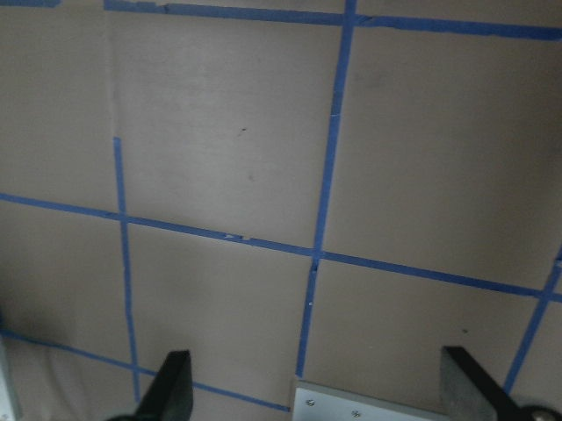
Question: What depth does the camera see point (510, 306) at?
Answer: 0.429 meters

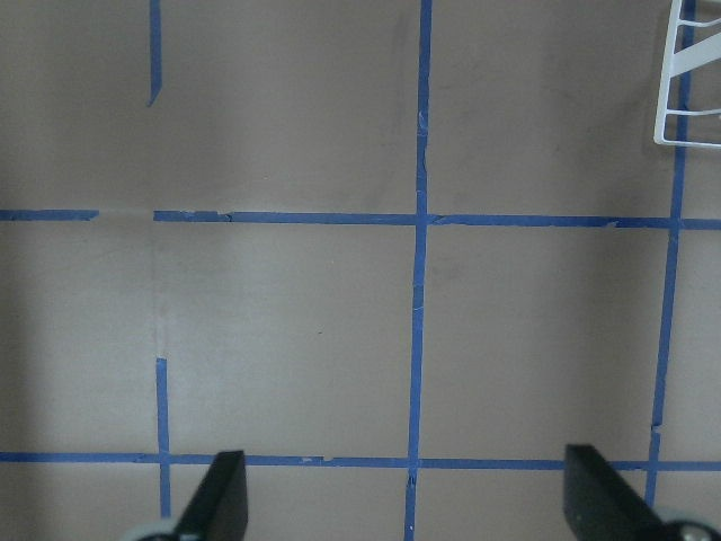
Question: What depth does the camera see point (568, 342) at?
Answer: 0.503 meters

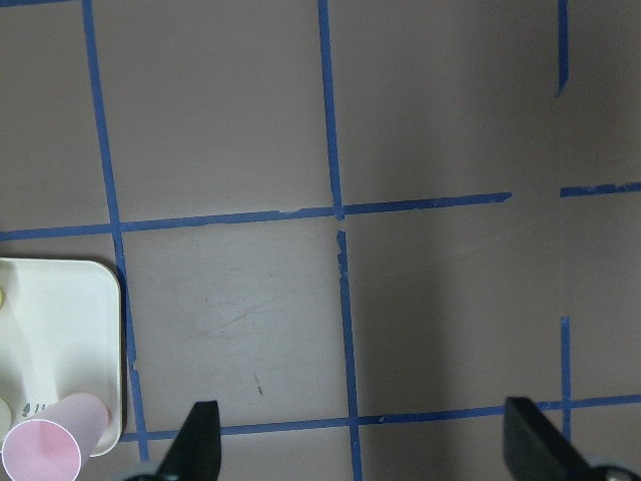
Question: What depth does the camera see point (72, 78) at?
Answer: 0.485 meters

